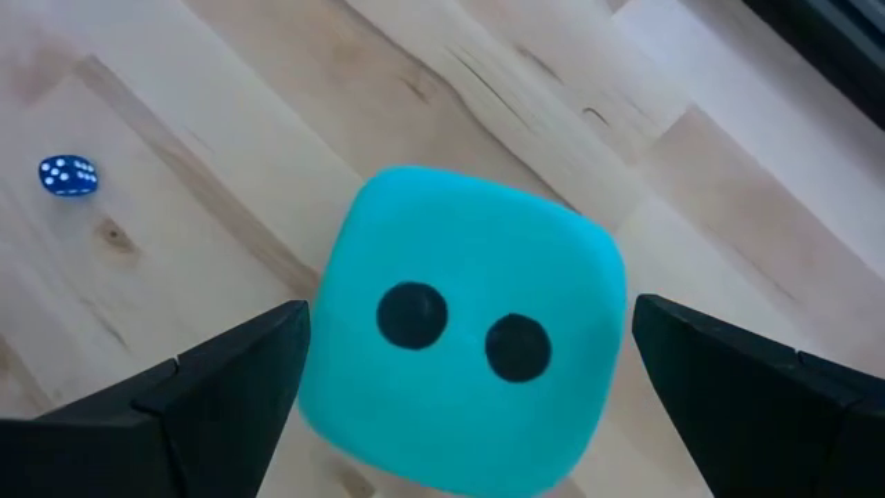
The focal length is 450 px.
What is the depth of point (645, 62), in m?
0.206
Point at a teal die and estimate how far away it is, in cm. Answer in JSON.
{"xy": [472, 303], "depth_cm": 11.5}
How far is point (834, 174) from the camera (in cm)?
20.4
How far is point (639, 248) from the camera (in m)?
0.198
